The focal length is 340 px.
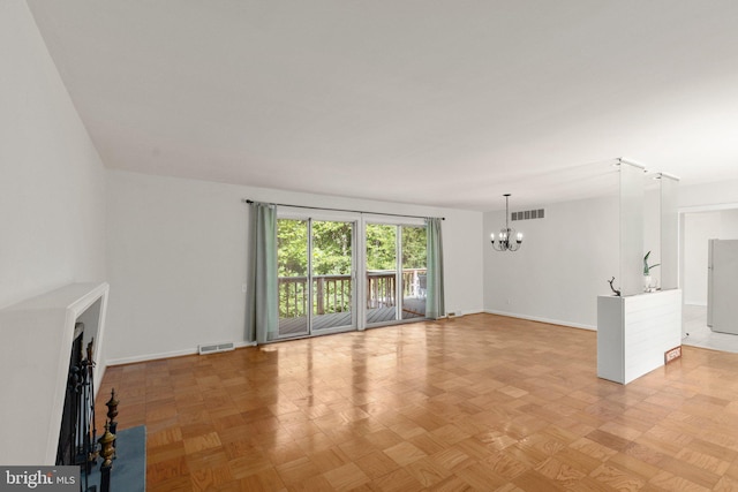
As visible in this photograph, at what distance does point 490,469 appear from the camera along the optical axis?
224 centimetres

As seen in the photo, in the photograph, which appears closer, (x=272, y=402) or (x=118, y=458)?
(x=118, y=458)

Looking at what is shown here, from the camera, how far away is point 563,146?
10.7ft

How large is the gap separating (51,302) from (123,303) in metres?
3.59

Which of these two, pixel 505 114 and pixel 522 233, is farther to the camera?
pixel 522 233

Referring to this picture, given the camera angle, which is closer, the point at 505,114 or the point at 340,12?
the point at 340,12

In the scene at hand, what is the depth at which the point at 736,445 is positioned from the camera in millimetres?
2492

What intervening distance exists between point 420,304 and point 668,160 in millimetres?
4933

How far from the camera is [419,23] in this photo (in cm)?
150

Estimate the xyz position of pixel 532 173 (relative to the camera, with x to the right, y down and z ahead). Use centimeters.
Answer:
(207, -92, 430)

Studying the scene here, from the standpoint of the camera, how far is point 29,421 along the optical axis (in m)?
0.98

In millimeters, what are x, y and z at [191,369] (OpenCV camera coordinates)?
(-2167, 1510, 4156)

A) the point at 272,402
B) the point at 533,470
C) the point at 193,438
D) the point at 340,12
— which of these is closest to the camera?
the point at 340,12

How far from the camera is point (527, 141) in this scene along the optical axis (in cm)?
311

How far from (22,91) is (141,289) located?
3.61 m

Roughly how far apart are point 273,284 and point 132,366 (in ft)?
6.62

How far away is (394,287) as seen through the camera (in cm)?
712

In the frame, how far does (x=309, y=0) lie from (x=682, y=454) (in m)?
3.61

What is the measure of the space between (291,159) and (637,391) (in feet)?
14.4

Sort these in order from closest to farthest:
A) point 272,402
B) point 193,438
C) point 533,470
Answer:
point 533,470 → point 193,438 → point 272,402

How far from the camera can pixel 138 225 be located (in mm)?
4418

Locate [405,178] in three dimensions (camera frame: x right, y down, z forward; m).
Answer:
(0.49, -0.92, 4.59)

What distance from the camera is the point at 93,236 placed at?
328 centimetres
